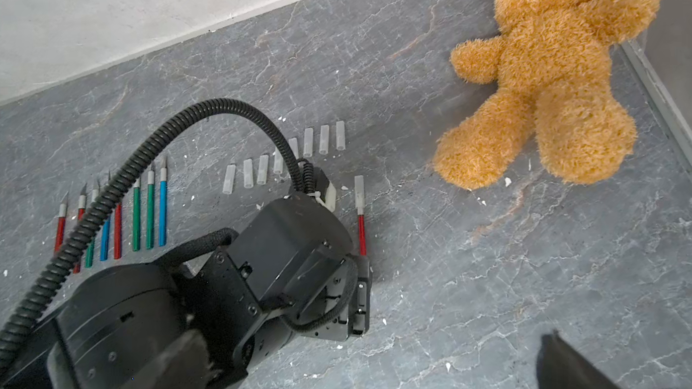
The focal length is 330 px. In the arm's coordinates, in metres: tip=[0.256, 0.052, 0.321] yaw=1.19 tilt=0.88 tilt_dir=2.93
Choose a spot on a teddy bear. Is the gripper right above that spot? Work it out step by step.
Teddy bear: pixel (563, 15)
Where the gripper would land: (432, 320)
Gap right in the image ~ 0.166 m
Gap up in the image ~ 0.290 m
Image right, in the arm's axes = (cos(yaw), sin(yaw)) = (cos(1.19), sin(1.19)) = (0.372, 0.928)
Image up, in the arm's axes = (-sin(yaw), cos(yaw)) = (-0.928, 0.372)
Move = gap right * image right + gap up * image up = 0.166 * (0.372, 0.928) + 0.290 * (-0.928, 0.372) = (-0.207, 0.262) m
New position = tip + move = (0.256, 0.052) + (-0.207, 0.262) = (0.049, 0.314) m
Distance to move = sqrt((-0.207)**2 + 0.262**2) = 0.334 m
Lined up (within 0.02 m)? 0.334 >= 0.02, so no
